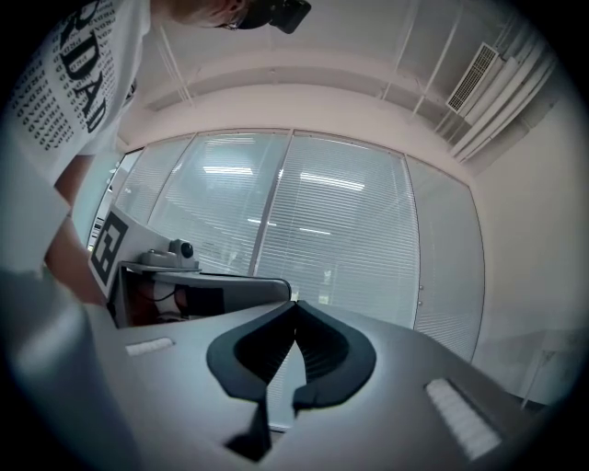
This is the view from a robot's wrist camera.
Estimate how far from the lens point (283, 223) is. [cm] I'd estimate 80.0 centimetres.
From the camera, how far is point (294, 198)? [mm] I'd estimate 836 millimetres.
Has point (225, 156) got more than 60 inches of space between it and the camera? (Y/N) N
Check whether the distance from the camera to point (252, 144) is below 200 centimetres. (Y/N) Y
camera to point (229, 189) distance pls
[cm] Roughly 87.4 centimetres.
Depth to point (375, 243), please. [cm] About 76.9 centimetres.
